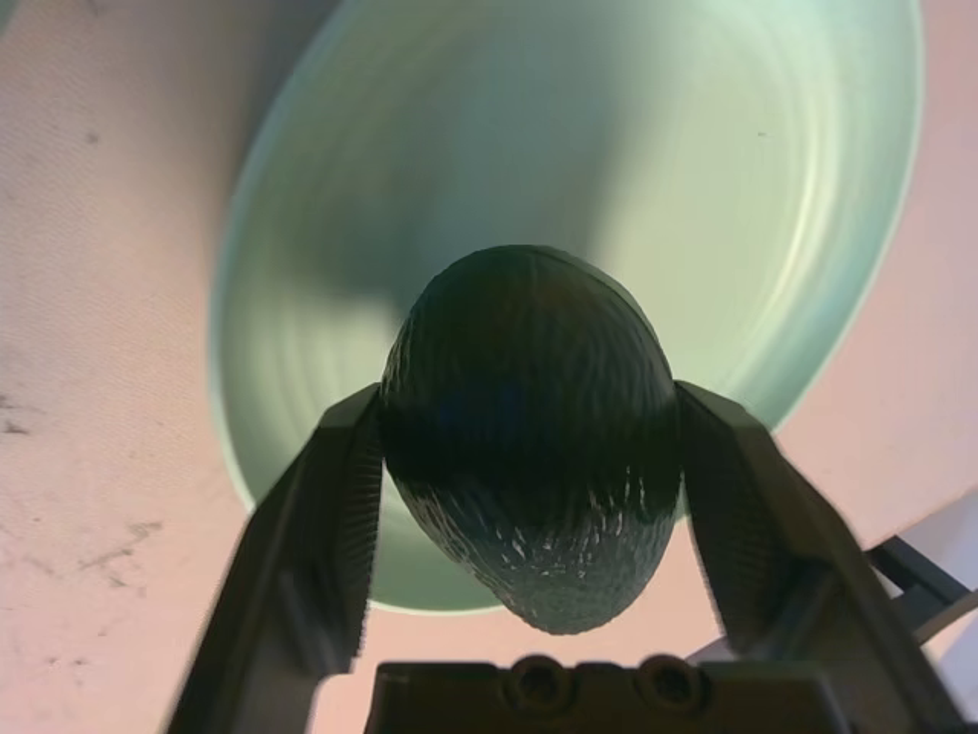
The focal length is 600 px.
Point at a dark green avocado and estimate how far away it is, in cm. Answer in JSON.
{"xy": [531, 421], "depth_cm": 9.7}
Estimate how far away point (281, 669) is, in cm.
7.5
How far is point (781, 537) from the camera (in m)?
0.08
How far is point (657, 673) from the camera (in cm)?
6.2
